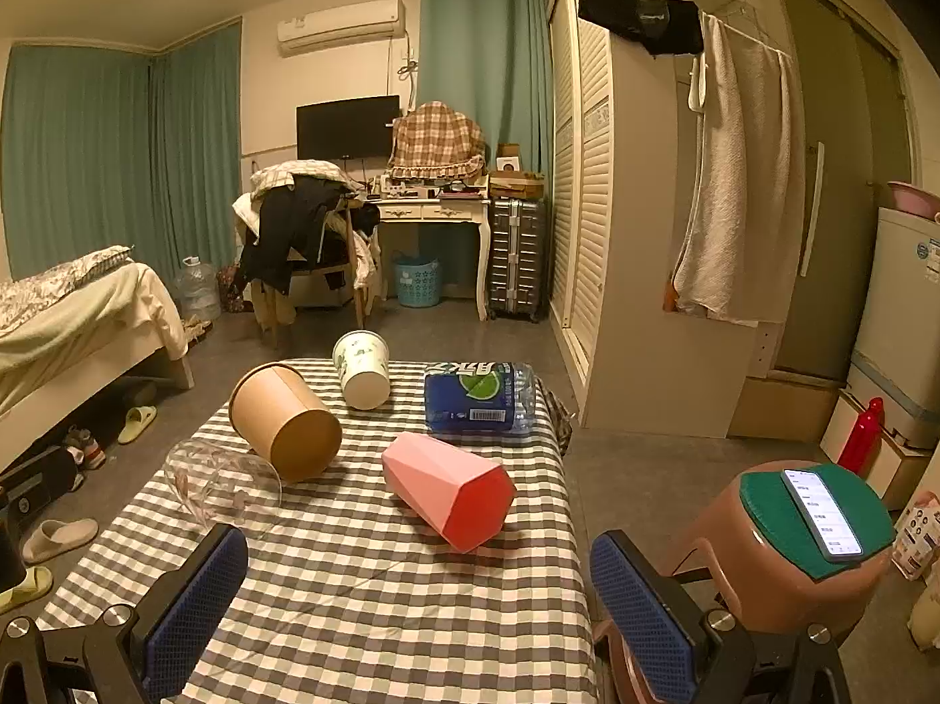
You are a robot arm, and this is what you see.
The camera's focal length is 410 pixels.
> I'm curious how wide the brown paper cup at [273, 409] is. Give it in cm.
Around 7.3 centimeters, I'd say.
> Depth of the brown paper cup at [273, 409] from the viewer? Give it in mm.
338 millimeters.
